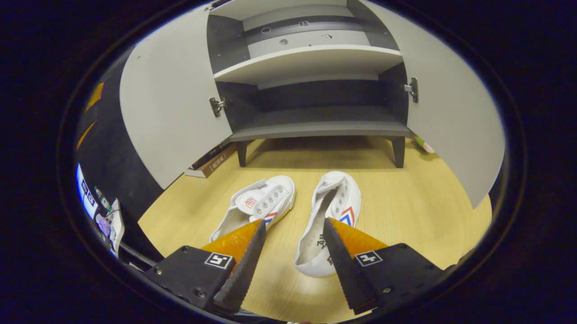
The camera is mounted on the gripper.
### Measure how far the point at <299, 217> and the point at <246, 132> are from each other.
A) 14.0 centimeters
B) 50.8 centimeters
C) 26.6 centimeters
C

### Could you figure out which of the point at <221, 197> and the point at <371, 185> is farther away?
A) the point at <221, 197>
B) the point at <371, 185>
A

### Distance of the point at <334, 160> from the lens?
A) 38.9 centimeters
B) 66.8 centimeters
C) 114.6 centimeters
A

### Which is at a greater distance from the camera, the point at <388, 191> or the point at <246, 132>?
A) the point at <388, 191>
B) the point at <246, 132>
B

